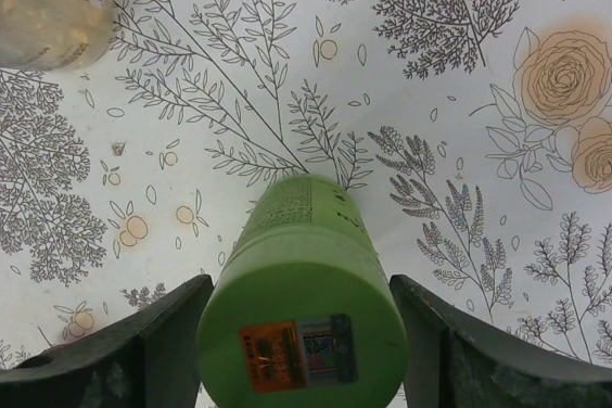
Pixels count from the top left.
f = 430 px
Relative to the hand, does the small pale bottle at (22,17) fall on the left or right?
left
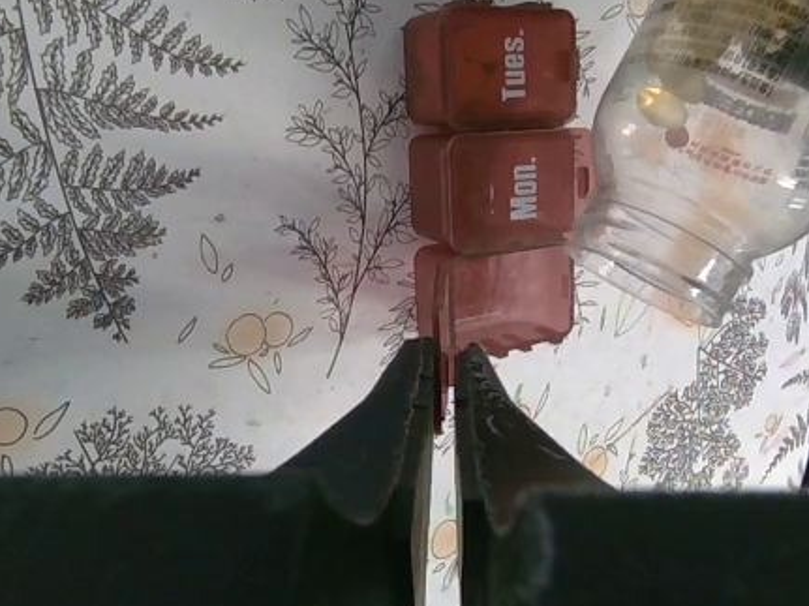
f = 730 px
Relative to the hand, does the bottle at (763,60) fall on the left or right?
right
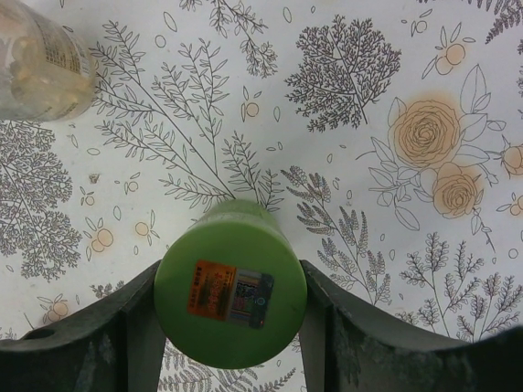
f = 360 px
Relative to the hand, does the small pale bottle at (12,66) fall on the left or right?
left
